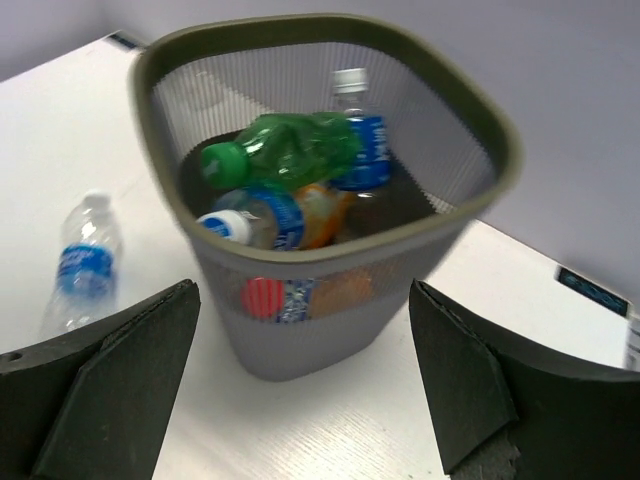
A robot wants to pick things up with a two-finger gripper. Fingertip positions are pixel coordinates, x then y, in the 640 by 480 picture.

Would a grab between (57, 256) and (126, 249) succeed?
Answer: Yes

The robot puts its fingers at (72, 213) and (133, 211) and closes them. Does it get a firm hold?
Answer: No

